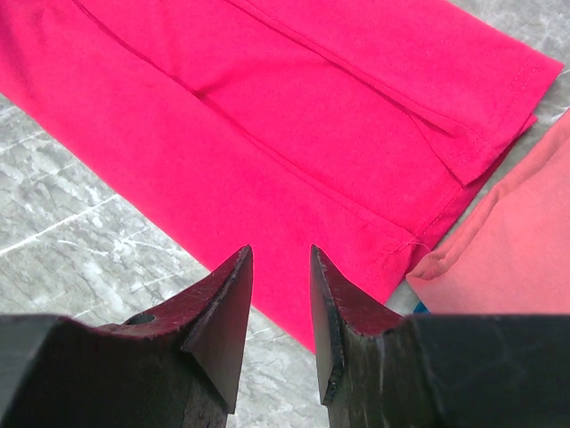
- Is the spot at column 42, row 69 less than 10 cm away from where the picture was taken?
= Nope
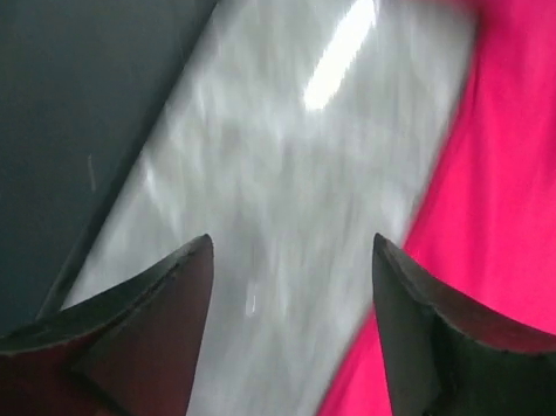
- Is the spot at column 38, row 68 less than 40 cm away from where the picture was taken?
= Yep
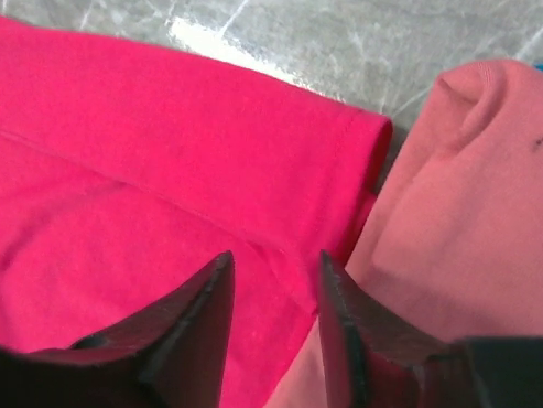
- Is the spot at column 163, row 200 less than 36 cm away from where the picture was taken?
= Yep
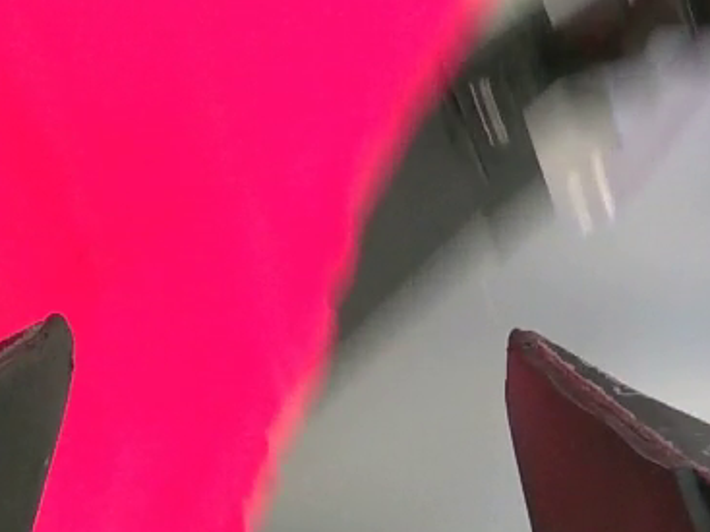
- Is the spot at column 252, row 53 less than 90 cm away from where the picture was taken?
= Yep
